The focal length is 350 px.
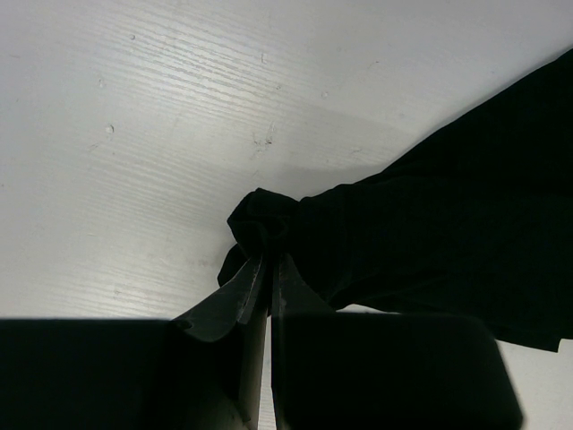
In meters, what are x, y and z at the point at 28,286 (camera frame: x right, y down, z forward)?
(-0.163, 0.042, 0.221)

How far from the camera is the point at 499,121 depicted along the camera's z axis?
24.2cm

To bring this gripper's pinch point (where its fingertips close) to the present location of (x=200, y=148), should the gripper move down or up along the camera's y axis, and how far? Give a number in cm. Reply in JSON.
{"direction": "up", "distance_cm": 6.3}

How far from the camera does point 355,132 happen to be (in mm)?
235

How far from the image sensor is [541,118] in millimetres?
243

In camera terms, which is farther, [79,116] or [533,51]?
[533,51]

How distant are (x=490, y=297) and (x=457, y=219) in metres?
0.070

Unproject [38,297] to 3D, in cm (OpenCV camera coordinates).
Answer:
(-15.9, 5.0, 22.4)

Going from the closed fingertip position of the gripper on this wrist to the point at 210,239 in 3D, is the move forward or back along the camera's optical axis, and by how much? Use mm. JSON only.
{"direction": "forward", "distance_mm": 84}

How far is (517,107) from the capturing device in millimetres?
242

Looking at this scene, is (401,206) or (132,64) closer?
(132,64)

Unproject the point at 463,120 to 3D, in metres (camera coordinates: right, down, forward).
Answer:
(0.125, -0.070, 0.240)

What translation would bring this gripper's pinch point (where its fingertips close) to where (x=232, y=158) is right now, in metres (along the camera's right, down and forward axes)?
(-0.027, -0.057, 0.076)

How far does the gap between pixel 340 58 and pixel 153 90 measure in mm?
119

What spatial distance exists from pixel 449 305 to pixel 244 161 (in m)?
0.181

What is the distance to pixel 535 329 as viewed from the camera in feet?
0.896

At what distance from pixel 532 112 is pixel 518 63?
3.6cm

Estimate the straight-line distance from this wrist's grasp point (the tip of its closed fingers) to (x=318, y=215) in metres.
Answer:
0.082

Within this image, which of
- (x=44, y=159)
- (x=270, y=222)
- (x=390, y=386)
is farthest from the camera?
(x=44, y=159)

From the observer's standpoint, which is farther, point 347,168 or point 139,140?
point 347,168

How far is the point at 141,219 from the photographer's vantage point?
0.224 metres

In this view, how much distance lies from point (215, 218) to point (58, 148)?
102 millimetres

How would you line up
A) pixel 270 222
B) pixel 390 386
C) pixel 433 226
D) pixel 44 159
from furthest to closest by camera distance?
pixel 433 226, pixel 44 159, pixel 270 222, pixel 390 386

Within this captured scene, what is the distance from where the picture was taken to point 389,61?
0.229 meters

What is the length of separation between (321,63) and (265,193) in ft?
0.297

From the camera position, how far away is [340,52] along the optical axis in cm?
22.4

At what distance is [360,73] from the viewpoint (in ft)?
0.748
